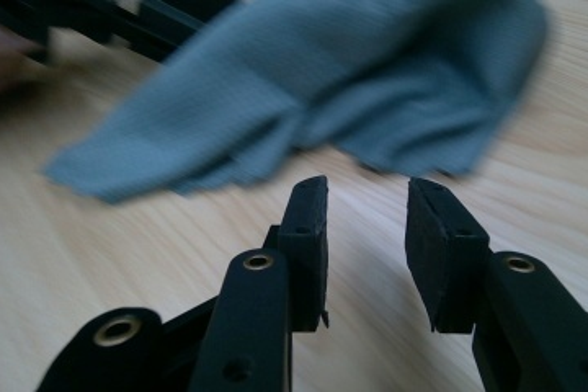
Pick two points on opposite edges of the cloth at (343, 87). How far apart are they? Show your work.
Actual size ≈ 18.2 cm
Edge pixels: (119, 106), (529, 72)
Size in the image = √((529 - 119)² + (106 - 72)²) = 411 px
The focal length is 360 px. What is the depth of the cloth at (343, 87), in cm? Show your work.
Depth = focal length × actual size / size in the image = 360 × 18.2 / 411 = 15.9 cm
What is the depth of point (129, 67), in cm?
20.5
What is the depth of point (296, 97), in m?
0.15
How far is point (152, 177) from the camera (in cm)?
15.1
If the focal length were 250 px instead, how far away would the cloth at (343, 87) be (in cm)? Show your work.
Depth = focal length × actual size / size in the image = 250 × 18.2 / 411 = 11.1 cm
